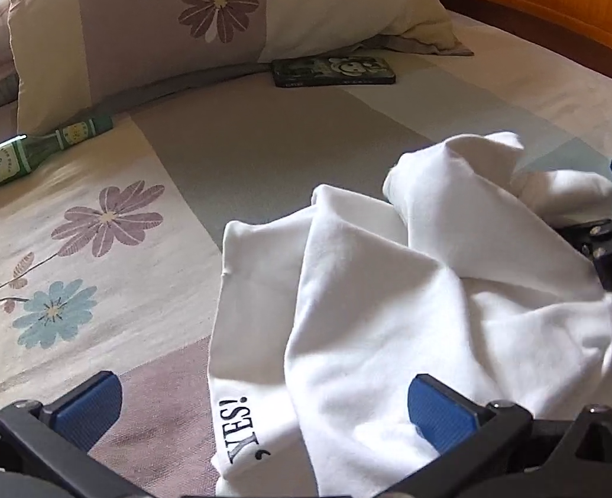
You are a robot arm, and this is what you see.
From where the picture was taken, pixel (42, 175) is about 433 millimeters away.
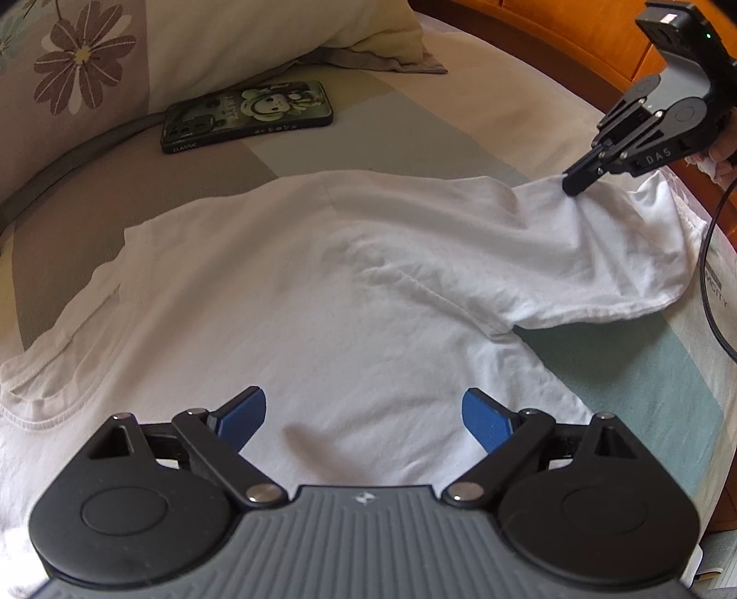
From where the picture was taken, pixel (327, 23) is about 261 millimeters away.
